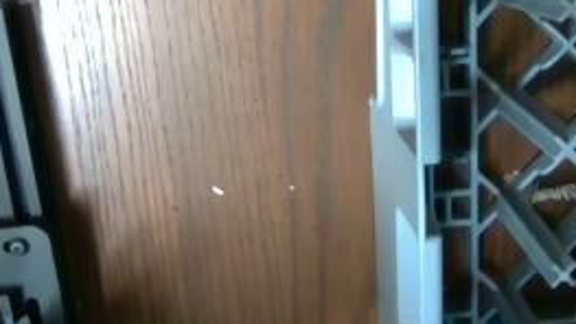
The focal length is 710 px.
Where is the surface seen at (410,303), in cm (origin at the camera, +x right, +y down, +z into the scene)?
(5.0, 5.6, 29.1)

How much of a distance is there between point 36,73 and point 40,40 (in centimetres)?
1.7

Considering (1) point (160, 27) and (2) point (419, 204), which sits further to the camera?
(1) point (160, 27)

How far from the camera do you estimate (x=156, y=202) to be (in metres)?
0.374

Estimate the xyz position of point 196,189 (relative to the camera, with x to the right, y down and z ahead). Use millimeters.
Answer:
(-46, 13, 372)

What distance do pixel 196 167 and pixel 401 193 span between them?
0.119m

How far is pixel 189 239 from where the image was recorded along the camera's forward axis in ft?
1.248

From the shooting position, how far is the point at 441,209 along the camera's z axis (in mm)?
357

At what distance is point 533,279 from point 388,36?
0.171 metres

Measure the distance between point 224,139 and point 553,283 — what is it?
0.555 ft

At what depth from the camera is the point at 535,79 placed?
0.348 m

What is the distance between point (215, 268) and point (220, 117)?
8.2 cm

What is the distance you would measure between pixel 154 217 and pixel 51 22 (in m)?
0.110

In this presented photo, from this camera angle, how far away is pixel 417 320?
0.285 m

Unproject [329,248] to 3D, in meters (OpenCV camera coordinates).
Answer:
(0.022, 0.044, 0.381)

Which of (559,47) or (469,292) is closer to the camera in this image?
(559,47)

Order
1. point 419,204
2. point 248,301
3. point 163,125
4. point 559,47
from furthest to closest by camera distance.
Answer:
1. point 248,301
2. point 163,125
3. point 559,47
4. point 419,204

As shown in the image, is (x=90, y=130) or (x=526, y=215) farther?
(x=90, y=130)

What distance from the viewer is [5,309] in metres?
0.356

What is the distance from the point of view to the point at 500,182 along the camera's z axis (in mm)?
362

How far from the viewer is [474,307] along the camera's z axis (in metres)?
0.372

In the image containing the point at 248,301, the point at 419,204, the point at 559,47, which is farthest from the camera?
the point at 248,301

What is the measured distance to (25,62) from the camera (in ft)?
1.132
